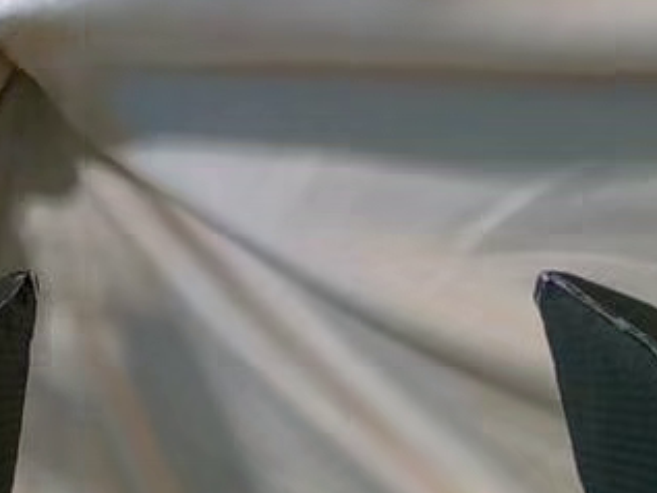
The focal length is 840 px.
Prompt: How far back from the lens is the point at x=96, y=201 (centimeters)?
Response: 20.1 cm

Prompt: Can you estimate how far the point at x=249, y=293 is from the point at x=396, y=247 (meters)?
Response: 0.039 m

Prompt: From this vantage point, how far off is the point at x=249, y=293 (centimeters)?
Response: 18.9 cm

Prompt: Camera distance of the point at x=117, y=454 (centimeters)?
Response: 21.2 cm

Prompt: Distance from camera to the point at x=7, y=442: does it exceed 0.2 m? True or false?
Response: False

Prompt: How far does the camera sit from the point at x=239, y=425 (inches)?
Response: 7.7 in

